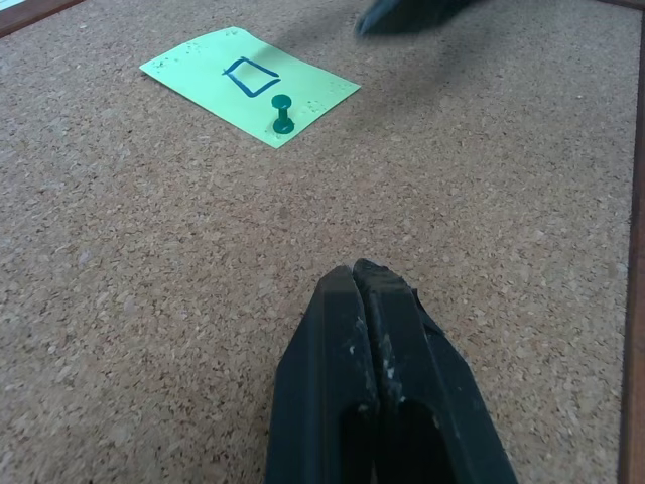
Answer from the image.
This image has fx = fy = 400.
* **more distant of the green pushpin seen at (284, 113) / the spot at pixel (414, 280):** The green pushpin seen at (284, 113)
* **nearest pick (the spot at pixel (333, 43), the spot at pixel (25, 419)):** The spot at pixel (25, 419)
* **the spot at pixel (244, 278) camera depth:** 10.8 cm
